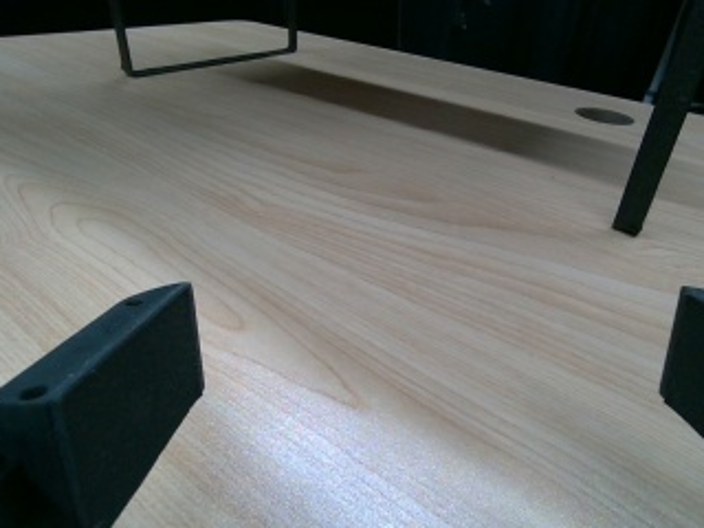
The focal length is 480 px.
sensor-to-rack leg seen at [667, 122] distance ... 248mm
farther from camera (the point at [465, 45] vs the point at [104, 491]) ... the point at [465, 45]
nearer item, the point at [199, 467] vs the point at [159, 234] ... the point at [199, 467]
the point at [619, 159] depth from viewpoint ... 402mm
closer to camera (the point at [511, 58] vs the point at [333, 271]) ... the point at [333, 271]
the point at [159, 234] ↔ the rack leg seen at [667, 122] distance ... 285mm
